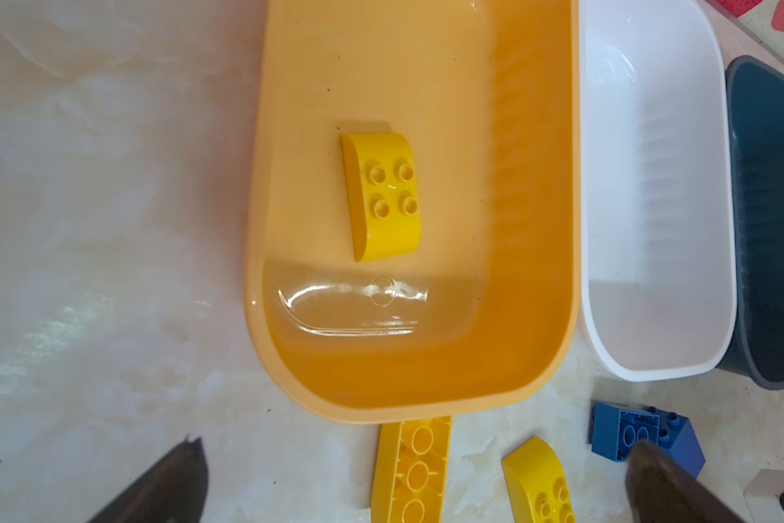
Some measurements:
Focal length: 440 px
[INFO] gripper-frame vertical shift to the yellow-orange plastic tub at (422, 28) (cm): 6 up
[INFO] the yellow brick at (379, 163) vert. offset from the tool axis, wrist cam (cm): 1 up
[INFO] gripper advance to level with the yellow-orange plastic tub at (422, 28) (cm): 22
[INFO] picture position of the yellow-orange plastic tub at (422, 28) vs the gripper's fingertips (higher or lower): higher
